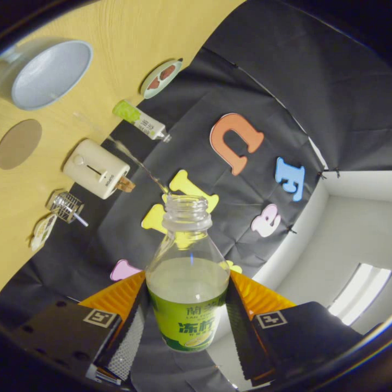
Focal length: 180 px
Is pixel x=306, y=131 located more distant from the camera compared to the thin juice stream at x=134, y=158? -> yes
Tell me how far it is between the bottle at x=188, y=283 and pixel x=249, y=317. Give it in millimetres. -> ~46 millimetres
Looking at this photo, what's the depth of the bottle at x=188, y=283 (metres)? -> ~0.096 metres
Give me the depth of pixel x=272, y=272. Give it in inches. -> ~52.8 inches
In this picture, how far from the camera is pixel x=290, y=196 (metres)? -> ~1.120 metres
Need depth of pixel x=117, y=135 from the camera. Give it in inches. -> ~24.6 inches
